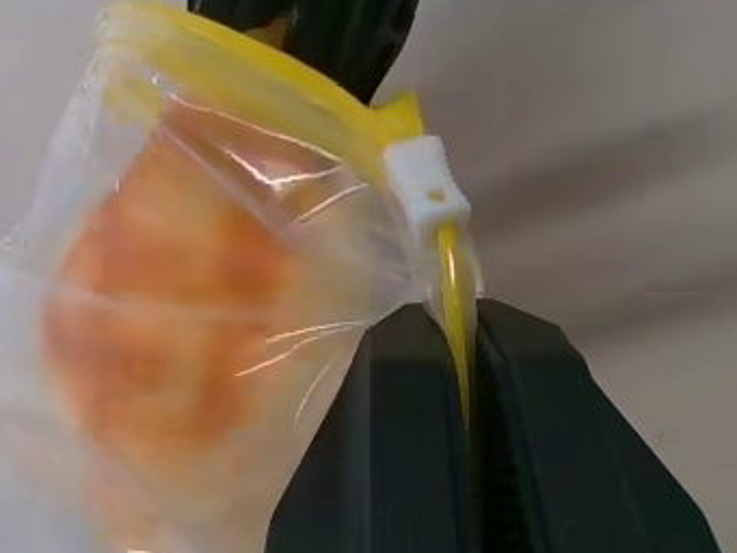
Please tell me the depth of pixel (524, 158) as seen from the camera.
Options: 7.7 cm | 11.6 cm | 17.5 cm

17.5 cm

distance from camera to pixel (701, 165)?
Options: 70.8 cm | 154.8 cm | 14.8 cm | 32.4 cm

14.8 cm

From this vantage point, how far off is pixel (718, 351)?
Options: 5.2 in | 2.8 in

5.2 in

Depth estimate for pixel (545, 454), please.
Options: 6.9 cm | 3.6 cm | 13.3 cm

6.9 cm

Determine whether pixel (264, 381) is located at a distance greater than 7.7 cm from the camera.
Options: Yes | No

Yes

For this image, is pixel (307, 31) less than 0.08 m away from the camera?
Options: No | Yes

No

